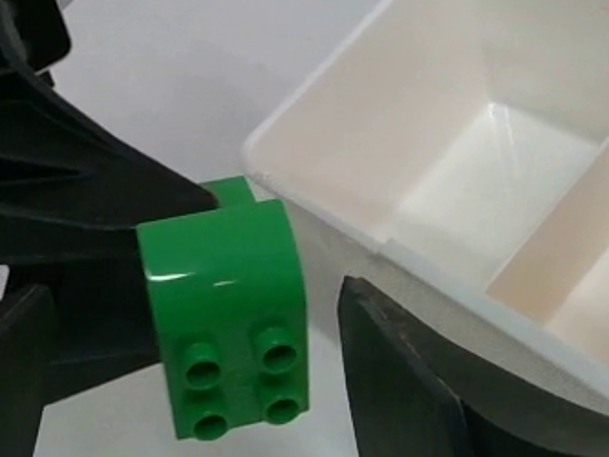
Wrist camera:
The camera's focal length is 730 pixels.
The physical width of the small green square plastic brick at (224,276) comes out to 3 cm.
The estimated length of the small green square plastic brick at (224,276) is 5 cm.
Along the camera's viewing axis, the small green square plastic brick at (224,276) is 14 cm out.
